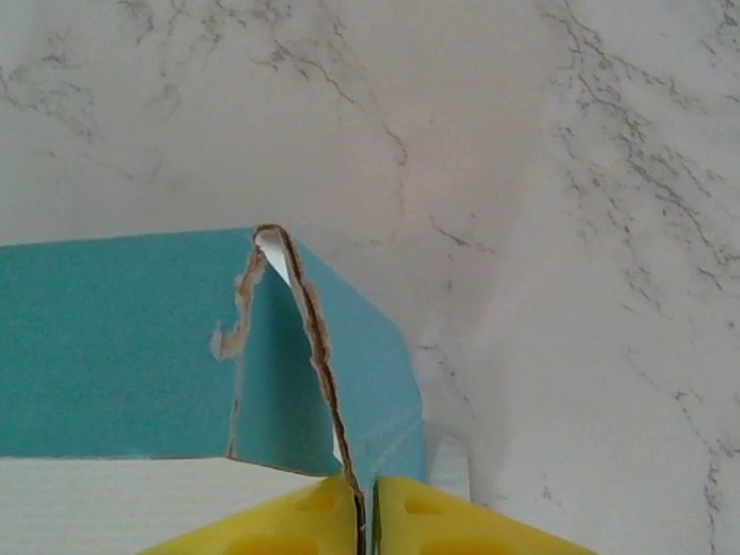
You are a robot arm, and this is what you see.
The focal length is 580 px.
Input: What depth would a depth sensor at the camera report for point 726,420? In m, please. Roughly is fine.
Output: Approximately 0.17 m.
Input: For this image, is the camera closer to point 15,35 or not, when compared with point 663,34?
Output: No.
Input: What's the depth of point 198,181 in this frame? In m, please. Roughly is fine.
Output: Approximately 0.22 m.
